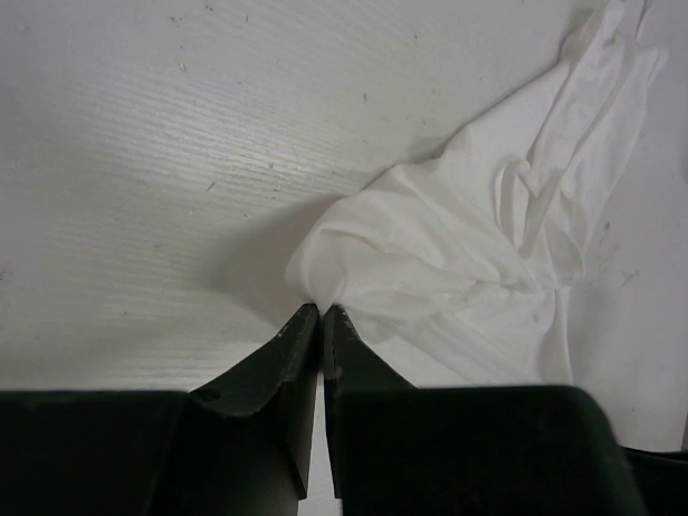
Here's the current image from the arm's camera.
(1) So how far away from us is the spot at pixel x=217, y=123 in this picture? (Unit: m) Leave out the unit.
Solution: 0.175
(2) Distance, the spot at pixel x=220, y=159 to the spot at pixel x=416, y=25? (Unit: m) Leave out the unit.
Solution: 0.136
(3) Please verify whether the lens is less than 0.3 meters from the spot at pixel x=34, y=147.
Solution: yes
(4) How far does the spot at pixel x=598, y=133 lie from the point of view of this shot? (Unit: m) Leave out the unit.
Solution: 0.361
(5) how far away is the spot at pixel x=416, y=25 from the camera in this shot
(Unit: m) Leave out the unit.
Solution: 0.235
